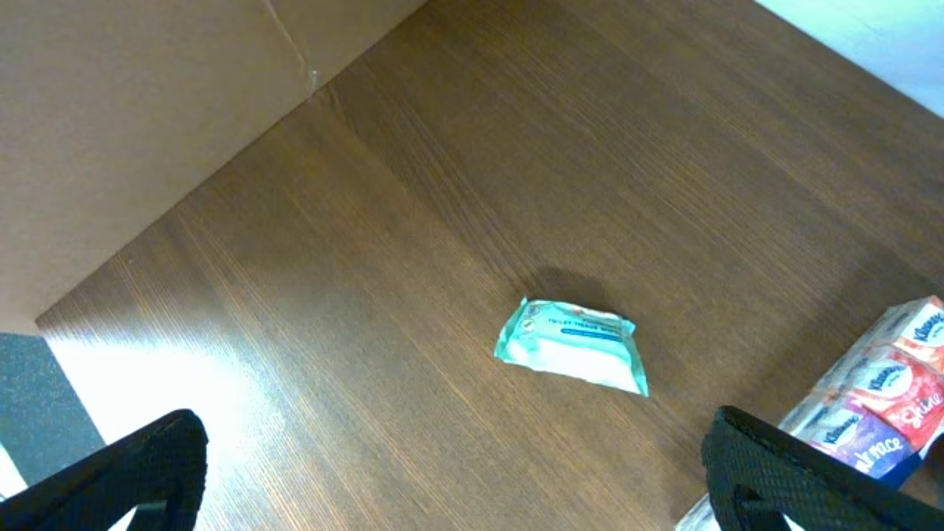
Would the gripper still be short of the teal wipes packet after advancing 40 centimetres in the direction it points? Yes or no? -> no
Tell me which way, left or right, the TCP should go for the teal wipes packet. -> right
